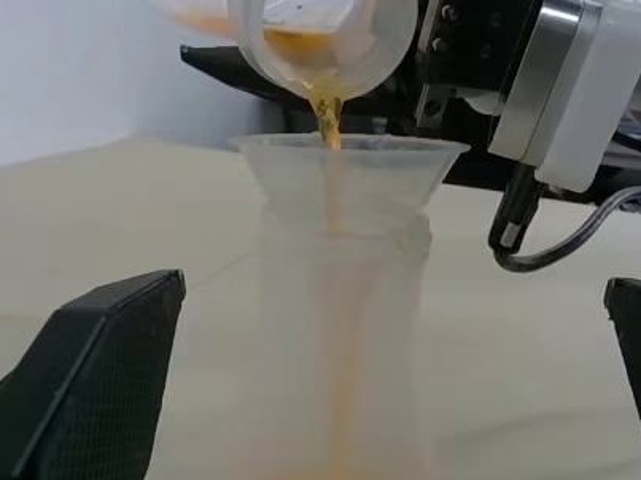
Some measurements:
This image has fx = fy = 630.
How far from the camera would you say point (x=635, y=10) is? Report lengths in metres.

Maybe 0.153 metres.

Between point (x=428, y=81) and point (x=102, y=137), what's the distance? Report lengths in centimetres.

Somewhere around 71.8 centimetres.

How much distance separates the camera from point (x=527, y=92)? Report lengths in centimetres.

Point (x=527, y=92) sits about 16.6 centimetres away.

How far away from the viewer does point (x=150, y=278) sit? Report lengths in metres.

About 0.095 metres from the camera.

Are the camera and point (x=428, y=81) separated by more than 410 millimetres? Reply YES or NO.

NO

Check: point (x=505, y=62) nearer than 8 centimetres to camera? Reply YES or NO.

NO

